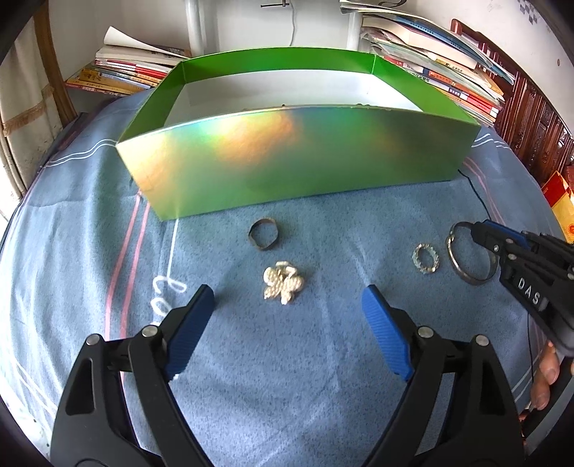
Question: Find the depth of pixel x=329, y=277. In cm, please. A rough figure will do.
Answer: 13 cm

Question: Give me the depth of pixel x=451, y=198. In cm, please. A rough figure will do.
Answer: 17 cm

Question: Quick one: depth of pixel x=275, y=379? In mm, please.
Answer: 97 mm

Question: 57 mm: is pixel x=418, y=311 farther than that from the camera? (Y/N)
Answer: Y

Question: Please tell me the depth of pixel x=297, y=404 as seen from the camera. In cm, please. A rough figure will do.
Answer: 9 cm

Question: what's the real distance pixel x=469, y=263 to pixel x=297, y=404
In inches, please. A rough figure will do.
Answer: 6 in

